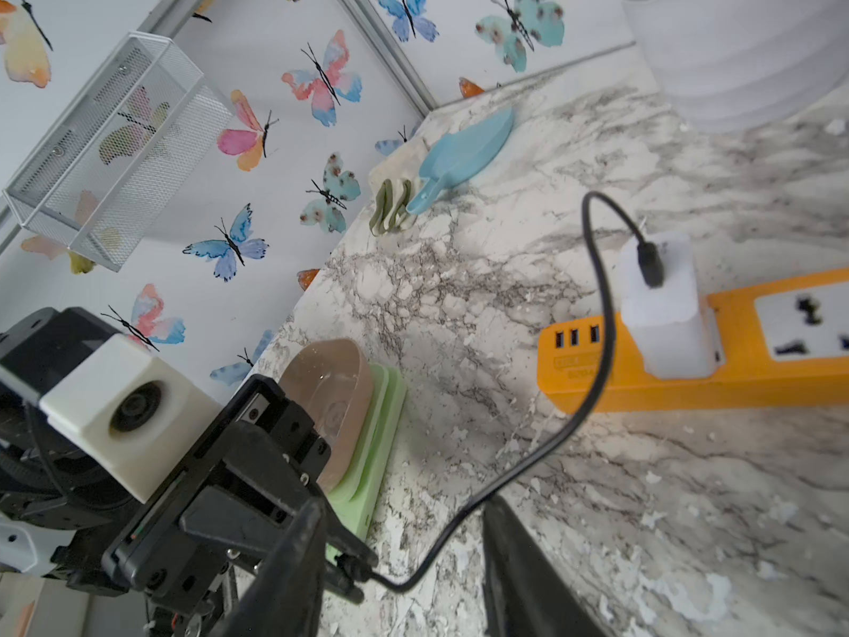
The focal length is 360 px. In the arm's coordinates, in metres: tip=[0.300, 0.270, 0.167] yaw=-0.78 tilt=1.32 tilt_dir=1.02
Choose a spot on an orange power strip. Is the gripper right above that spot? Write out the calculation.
Orange power strip: at (754, 379)
Where the gripper would land: (601, 601)
Gap right in the image ≈ 0.103 m
Gap up in the image ≈ 0.067 m
Image right, in the arm's axes = (cos(yaw), sin(yaw)) = (cos(-0.78), sin(-0.78)) = (0.711, -0.703)
Image up, in the arm's axes = (-sin(yaw), cos(yaw)) = (0.703, 0.711)
Move = gap right · image right + gap up · image up = 0.103 · (0.711, -0.703) + 0.067 · (0.703, 0.711) = (0.120, -0.025) m
New position = tip + move = (0.300, 0.270) + (0.120, -0.025) = (0.420, 0.245) m
Length of the move = √(0.120² + (-0.025)²) = 0.123 m
Lined up (within 0.02 m)? 0.123 ≥ 0.02, so no
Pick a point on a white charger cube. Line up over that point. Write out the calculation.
White charger cube: at (669, 321)
Where the gripper would land: (601, 601)
Gap right in the image ≈ 0.083 m
Gap up in the image ≈ 0.077 m
Image right, in the arm's axes = (cos(yaw), sin(yaw)) = (cos(-0.78), sin(-0.78)) = (0.711, -0.703)
Image up, in the arm's axes = (-sin(yaw), cos(yaw)) = (0.703, 0.711)
Move = gap right · image right + gap up · image up = 0.083 · (0.711, -0.703) + 0.077 · (0.703, 0.711) = (0.113, -0.004) m
New position = tip + move = (0.300, 0.270) + (0.113, -0.004) = (0.413, 0.266) m
Length of the move = √(0.113² + (-0.004)²) = 0.113 m
Already lined up (within 0.02 m)? 0.113 ≥ 0.02, so no
